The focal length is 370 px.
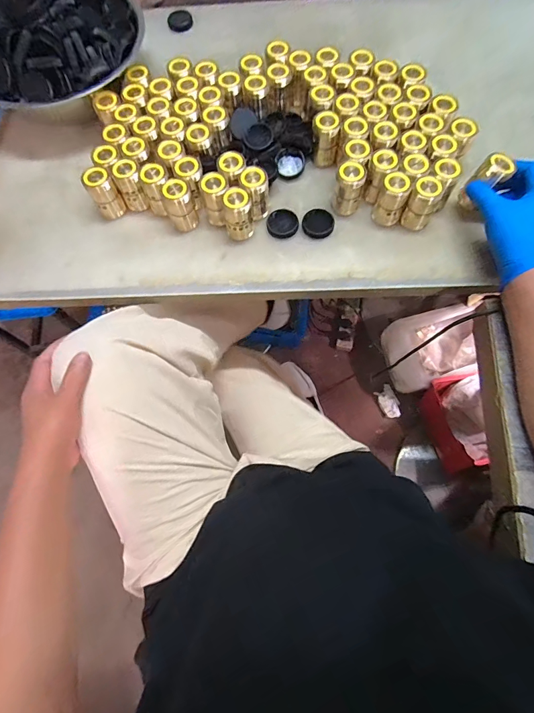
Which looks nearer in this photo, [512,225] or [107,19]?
[512,225]

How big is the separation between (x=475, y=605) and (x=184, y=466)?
14.05 inches

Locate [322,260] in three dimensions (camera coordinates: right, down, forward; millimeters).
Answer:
(76, -132, 514)

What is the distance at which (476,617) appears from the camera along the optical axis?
1.278 feet

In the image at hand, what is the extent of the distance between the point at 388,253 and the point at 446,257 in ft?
0.255

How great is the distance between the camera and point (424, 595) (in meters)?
0.419

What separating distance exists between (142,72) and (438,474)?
1.143 meters

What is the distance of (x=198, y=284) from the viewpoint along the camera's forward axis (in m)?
0.515

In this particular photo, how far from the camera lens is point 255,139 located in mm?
559

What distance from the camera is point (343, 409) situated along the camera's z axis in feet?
3.875

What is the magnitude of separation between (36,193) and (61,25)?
0.744 ft

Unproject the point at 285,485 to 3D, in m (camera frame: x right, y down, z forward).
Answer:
(0.025, 0.173, 0.499)

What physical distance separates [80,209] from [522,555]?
2.335 ft

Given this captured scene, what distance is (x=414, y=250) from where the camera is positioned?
520 mm

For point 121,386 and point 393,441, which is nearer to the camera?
point 121,386

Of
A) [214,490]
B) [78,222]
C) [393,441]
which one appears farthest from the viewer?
[393,441]

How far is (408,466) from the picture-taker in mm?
1109

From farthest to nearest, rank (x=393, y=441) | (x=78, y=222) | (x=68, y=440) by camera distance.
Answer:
1. (x=393, y=441)
2. (x=78, y=222)
3. (x=68, y=440)

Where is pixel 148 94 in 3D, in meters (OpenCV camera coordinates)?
(-0.174, -0.384, 0.549)

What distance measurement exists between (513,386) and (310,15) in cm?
70.7

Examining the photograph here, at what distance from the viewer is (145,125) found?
52.8cm

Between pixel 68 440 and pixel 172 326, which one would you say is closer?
pixel 68 440

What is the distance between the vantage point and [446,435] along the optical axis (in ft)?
3.403
